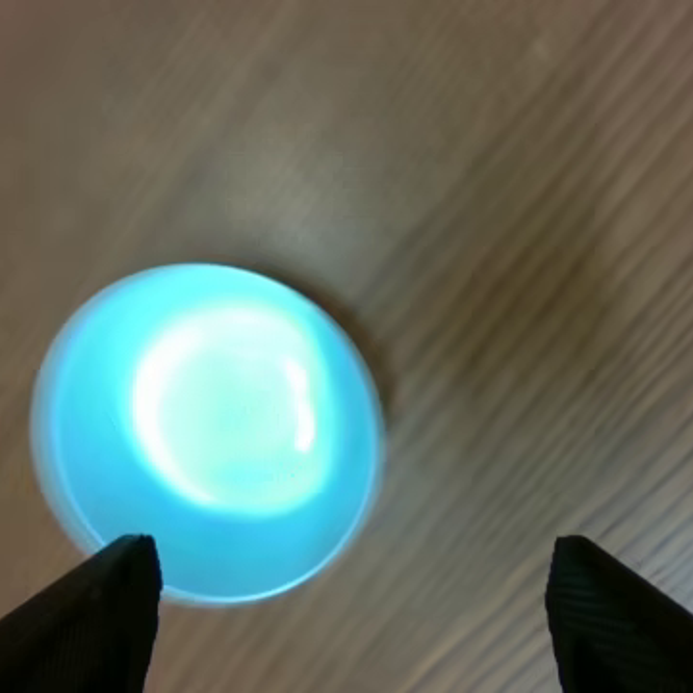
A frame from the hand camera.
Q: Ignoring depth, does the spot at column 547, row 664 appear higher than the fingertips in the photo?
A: No
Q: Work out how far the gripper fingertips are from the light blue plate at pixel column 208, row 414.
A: Around 0.174 m
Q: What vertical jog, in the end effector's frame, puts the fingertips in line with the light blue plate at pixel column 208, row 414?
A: 0.063 m down
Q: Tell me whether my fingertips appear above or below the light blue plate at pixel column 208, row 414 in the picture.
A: Below
